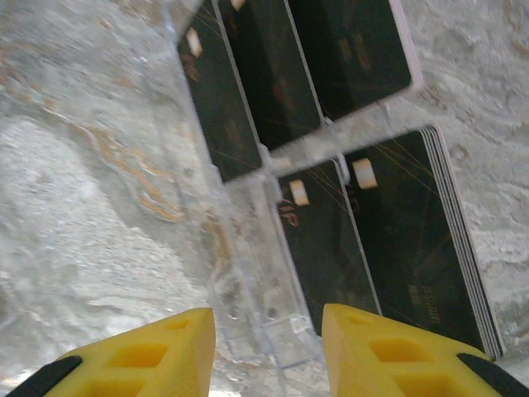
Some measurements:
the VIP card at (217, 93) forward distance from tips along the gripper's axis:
9.9 centimetres
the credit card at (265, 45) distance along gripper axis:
8.8 centimetres
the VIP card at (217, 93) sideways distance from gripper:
left by 2.5 centimetres
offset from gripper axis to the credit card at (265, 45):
left by 0.1 centimetres, up by 7.3 centimetres
